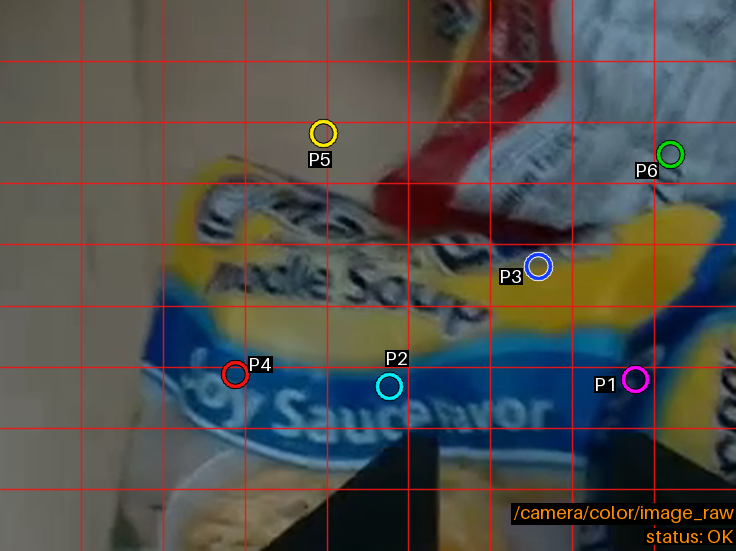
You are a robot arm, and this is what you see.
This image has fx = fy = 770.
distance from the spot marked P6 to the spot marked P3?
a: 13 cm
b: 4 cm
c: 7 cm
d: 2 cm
b
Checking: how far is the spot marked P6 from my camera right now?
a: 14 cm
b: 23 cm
a
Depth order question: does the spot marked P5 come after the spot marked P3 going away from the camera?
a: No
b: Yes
b
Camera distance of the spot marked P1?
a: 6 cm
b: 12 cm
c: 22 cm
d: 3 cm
b
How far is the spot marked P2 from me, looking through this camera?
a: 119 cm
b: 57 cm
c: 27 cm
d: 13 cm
d
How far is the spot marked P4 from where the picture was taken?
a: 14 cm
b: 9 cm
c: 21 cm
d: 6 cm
a
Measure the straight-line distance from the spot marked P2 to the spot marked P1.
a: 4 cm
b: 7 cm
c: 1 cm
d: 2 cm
a
